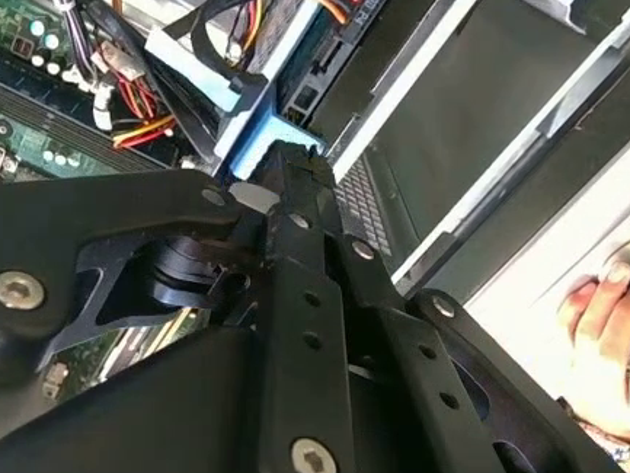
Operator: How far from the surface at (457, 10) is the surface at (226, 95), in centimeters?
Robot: Best guess: 7.5cm.
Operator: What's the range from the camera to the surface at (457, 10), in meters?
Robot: The camera is 0.178m from the surface at (457, 10).
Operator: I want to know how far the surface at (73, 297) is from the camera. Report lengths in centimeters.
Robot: The depth is 7.3cm.
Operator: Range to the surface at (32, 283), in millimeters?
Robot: The surface at (32, 283) sits about 70mm away.
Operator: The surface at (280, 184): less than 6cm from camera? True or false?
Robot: false
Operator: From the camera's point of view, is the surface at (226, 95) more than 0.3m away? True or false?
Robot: false
